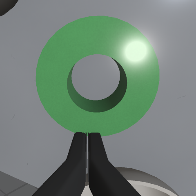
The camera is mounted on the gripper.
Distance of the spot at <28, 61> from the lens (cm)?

About 8.5 cm

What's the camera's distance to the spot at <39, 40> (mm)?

About 81 mm

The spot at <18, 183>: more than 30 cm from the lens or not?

No

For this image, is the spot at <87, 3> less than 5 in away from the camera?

Yes

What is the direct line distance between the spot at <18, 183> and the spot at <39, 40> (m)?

About 0.128 m

